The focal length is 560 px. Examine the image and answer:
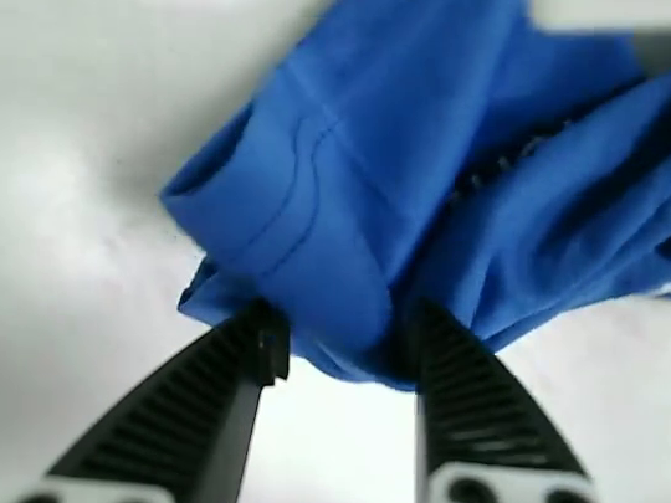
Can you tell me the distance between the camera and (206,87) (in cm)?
15.7

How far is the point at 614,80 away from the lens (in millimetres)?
155

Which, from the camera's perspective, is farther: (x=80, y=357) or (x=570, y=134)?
(x=80, y=357)

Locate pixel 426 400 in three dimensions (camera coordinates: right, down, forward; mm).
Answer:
(16, 26, 99)

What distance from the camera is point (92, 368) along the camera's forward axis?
0.203 m

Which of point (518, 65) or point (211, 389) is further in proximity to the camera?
point (518, 65)

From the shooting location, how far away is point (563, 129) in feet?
0.501

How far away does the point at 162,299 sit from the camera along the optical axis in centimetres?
19.1

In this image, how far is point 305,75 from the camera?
0.147 meters

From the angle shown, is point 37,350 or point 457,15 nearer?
point 457,15

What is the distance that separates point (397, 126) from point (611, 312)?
0.111 metres

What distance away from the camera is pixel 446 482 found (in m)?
0.077

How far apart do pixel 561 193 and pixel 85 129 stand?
0.136m

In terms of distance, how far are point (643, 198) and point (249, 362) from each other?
0.113m

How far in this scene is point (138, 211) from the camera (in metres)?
0.175

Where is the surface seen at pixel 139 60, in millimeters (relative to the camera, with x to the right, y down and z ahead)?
(-54, -53, 153)

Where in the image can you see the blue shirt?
(415, 162)
